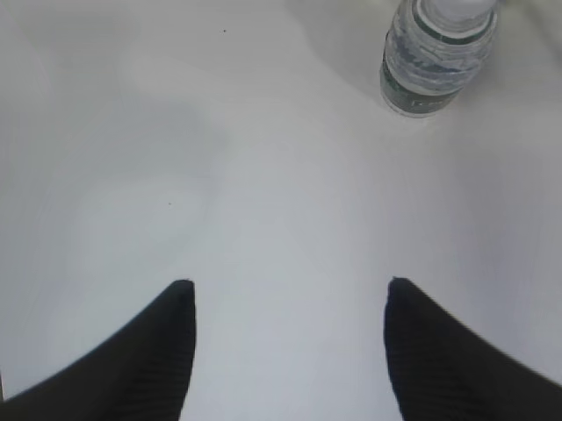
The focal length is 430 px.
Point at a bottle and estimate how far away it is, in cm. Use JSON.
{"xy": [437, 46], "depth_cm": 22.1}
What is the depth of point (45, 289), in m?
0.414
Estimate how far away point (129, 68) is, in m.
0.402
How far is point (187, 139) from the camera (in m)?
0.390
